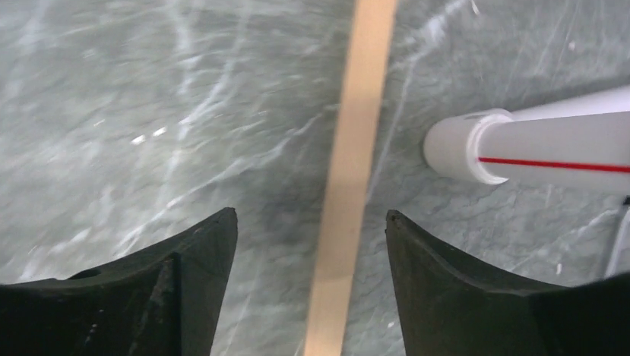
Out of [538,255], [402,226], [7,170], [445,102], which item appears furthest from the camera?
[538,255]

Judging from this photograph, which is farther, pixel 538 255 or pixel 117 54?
pixel 538 255

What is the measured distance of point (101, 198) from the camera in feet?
0.547

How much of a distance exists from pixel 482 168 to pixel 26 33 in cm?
22.0

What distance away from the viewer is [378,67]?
0.189 meters

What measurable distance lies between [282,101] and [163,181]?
0.245ft

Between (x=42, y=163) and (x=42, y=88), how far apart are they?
0.036 metres

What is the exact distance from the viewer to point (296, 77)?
180 mm

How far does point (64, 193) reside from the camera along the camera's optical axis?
0.163 m

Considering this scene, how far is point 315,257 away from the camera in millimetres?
191

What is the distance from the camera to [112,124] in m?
0.165

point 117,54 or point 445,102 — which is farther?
point 445,102

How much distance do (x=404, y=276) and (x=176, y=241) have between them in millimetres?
76

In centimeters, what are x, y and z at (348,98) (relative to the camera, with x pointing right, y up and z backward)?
(1.9, 4.5, -18.7)

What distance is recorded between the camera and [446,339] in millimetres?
76

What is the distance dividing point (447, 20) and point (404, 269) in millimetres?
158

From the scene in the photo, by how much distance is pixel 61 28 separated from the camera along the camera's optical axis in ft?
0.515

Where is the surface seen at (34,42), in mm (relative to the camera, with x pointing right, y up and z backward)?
(-131, 63, -155)

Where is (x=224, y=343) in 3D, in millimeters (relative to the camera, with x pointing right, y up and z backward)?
(-50, -93, -185)

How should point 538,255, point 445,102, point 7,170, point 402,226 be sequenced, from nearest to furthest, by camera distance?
point 402,226 → point 7,170 → point 445,102 → point 538,255

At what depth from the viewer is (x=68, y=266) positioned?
166 mm

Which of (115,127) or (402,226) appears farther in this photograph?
(115,127)

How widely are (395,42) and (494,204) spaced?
0.121 metres
